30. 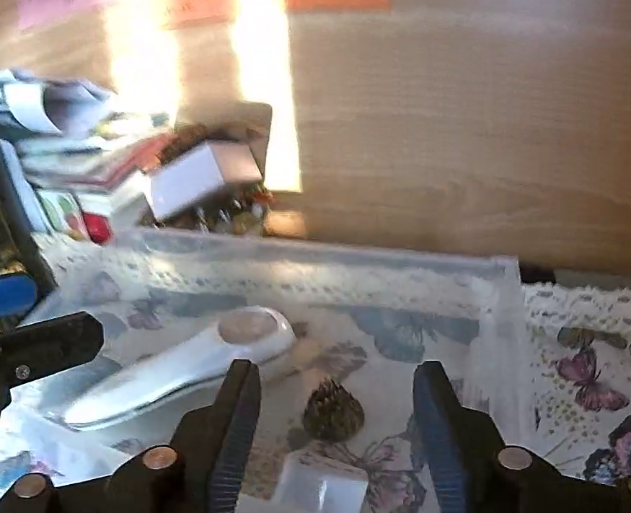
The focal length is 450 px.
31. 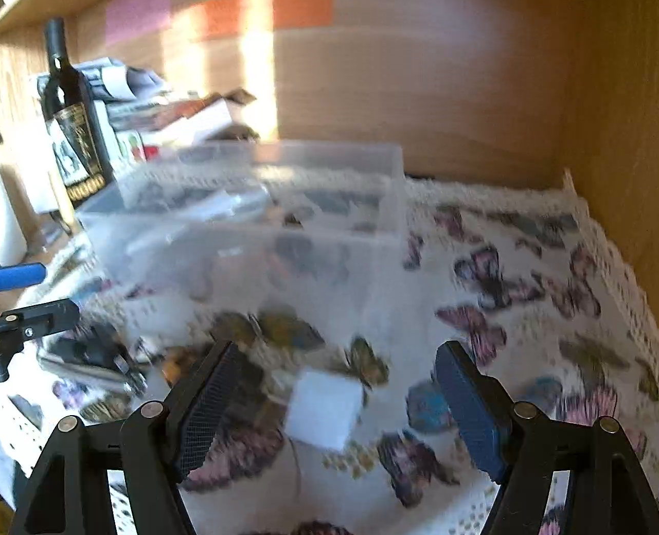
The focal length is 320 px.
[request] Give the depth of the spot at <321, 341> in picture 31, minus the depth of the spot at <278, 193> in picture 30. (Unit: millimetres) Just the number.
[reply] -195
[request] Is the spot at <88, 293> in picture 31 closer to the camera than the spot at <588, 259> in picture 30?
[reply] yes
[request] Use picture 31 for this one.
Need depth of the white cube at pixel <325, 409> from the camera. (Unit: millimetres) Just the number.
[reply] 131
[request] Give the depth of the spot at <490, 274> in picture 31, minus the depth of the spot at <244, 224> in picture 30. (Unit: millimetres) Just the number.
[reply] -94
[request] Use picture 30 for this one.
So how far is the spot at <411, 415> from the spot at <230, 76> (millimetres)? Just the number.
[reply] 289
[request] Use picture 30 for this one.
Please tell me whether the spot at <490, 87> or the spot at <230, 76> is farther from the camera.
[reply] spot at <230, 76>
